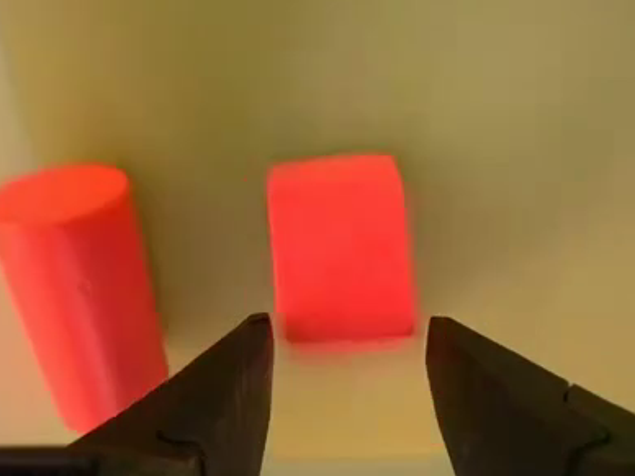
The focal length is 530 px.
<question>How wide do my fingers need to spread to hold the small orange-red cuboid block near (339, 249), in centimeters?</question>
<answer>2.7 centimeters.</answer>
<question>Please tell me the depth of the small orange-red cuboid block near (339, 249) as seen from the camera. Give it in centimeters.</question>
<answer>10.3 centimeters.</answer>
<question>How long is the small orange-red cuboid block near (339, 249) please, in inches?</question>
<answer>1.6 inches.</answer>
